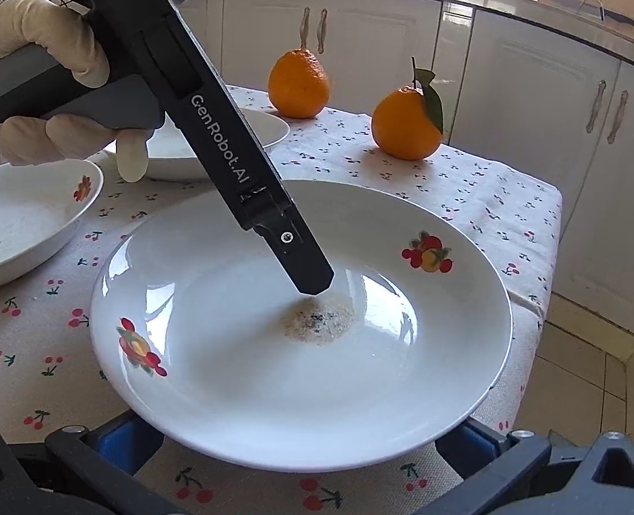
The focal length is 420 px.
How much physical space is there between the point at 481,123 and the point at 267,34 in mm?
713

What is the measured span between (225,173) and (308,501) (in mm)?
118

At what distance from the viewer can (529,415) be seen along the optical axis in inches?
32.06

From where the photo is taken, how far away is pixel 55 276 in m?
0.217

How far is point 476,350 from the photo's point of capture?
140 millimetres

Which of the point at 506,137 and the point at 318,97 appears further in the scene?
the point at 506,137

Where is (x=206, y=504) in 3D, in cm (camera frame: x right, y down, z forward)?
(-4.0, 8.7, 12.7)

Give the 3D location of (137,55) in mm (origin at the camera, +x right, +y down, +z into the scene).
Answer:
(-59, -70, 119)

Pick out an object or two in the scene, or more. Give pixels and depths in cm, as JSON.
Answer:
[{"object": "cherry-print counter", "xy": [8, 338], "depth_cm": 17.4}, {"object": "brown stain", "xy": [318, 323], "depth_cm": 17.6}, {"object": "white plate", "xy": [293, 372], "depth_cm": 15.8}]

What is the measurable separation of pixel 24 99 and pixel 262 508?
19.6cm

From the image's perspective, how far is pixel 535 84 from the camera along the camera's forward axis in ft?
2.827

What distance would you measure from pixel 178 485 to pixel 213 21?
1.502m

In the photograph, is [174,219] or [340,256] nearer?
[174,219]

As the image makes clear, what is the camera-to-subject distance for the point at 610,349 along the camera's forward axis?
100.0 centimetres

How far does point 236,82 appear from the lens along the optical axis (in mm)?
1351

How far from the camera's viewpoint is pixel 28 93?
14.0 cm

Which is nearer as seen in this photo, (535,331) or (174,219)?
(174,219)

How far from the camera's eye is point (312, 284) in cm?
17.3
